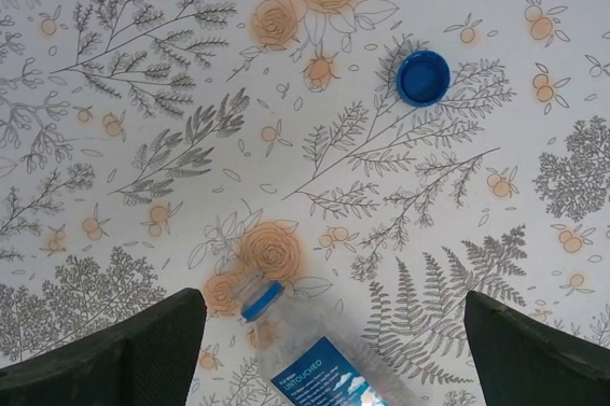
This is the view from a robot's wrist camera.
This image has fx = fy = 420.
- Sweeping the slim bottle at pixel x=317, y=363 closer to the blue cap at pixel x=423, y=72: fingers go on which side of the slim bottle at pixel x=317, y=363, right or left, in the camera view?
- Left
- For a product photo, which of the slim bottle at pixel x=317, y=363 or the blue cap at pixel x=423, y=72 would fit in the smaller light tent?
- The blue cap
- From the camera's view, which way should the blue cap at pixel x=423, y=72 be slid if it is meant to get closer to the slim bottle at pixel x=317, y=363 sideways: right or left?
- Left
- A snug case is made for the slim bottle at pixel x=317, y=363 and another for the blue cap at pixel x=423, y=72. Which case should the gripper reach for to store the slim bottle at pixel x=317, y=363, the smaller box or the bigger box?
- The bigger box
